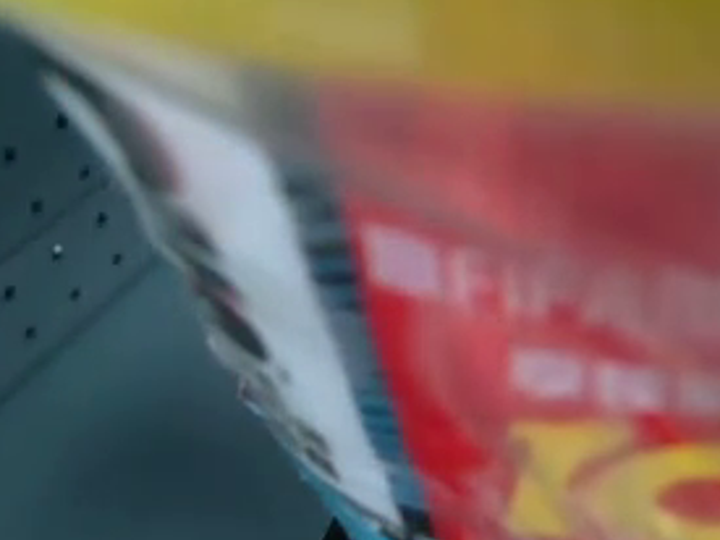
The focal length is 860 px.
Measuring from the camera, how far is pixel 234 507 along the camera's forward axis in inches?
13.42

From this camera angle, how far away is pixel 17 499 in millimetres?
344

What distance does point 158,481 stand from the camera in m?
0.351

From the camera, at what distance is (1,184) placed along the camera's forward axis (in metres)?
0.341

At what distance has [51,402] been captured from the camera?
0.373 meters

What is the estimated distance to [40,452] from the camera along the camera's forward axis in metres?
0.358
